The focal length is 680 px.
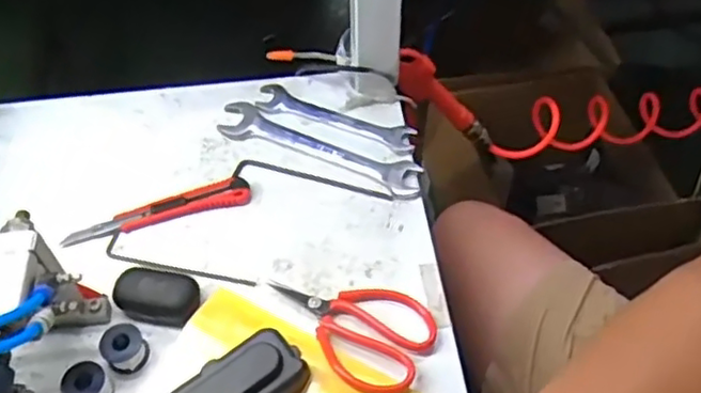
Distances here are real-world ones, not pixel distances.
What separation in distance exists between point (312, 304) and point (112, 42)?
1333 mm

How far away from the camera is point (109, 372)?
48.9 cm

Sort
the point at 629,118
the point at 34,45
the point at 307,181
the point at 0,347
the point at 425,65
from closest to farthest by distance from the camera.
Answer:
the point at 0,347, the point at 307,181, the point at 425,65, the point at 629,118, the point at 34,45

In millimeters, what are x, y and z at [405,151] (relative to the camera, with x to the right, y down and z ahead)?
(49, -40, 609)

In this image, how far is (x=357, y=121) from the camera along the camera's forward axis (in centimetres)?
63.9

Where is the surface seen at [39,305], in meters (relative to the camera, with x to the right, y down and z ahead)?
(-0.191, 0.067, 0.420)

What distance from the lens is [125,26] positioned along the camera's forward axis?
1.645 meters

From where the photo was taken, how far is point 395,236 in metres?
0.564

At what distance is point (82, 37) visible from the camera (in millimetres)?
1628

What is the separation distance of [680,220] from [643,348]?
0.708m

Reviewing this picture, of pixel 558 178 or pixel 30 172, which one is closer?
pixel 30 172

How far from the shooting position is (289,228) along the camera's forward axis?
1.860ft

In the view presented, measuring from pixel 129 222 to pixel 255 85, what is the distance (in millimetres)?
186

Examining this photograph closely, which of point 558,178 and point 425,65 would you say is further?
point 558,178

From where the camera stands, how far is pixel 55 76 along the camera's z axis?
1754 millimetres

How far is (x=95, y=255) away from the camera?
1.810ft

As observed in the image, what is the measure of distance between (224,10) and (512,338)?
4.269ft

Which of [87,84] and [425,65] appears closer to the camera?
[425,65]

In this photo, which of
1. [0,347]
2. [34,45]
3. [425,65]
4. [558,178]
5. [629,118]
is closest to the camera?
[0,347]

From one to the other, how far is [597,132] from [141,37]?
1.153 meters

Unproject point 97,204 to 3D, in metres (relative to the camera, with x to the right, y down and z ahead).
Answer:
(-0.213, 0.007, 0.578)

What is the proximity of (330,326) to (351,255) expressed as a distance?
0.067 metres

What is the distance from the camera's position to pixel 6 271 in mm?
427
